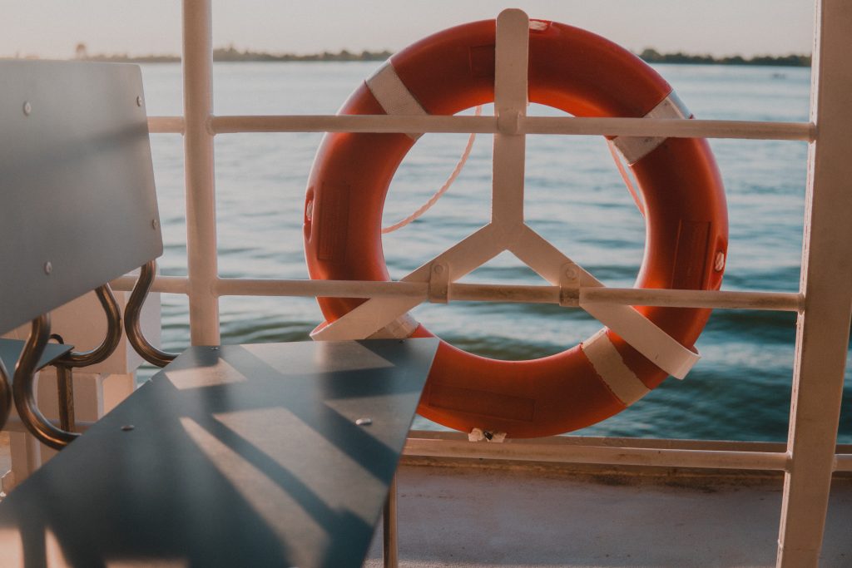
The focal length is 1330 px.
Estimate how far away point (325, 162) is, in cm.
240.4
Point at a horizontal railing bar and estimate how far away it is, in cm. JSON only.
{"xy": [484, 291], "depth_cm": 221.7}
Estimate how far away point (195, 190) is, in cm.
223.0
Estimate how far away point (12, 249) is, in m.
1.717
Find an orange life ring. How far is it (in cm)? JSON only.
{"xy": [573, 92], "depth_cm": 233.8}
